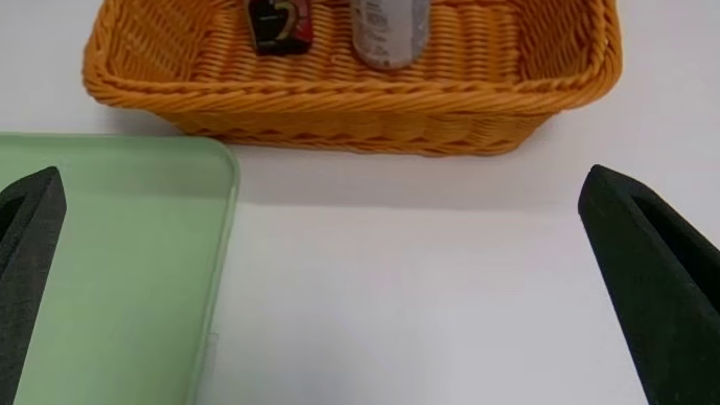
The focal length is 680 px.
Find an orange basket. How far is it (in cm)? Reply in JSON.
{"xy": [523, 58], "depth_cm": 43.9}
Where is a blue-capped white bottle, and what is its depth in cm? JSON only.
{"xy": [397, 13], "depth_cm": 40.9}
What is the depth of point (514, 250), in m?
0.38
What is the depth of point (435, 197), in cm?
41.1
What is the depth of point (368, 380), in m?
0.36
